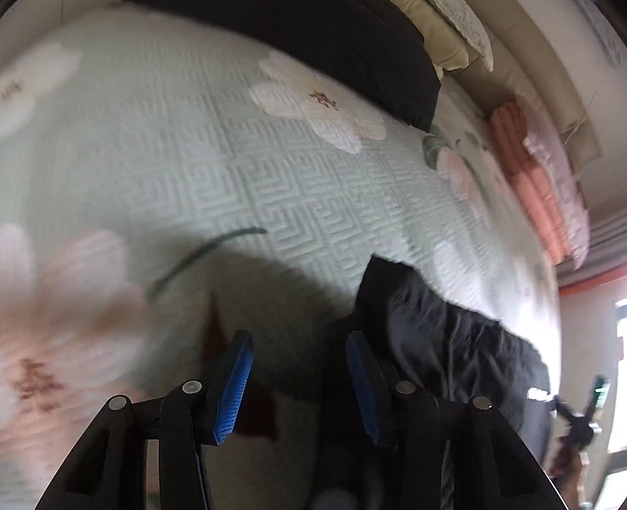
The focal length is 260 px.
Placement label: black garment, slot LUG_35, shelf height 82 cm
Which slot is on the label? The label gives slot LUG_35.
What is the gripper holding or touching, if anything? Its right finger appears to be against the black fabric, but it isn't clear whether it is gripping it.
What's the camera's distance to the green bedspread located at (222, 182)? Approximately 7.1 inches.
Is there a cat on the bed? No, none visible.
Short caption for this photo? Gripper over a floral bedspread
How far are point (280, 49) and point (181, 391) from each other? About 16.1 inches.
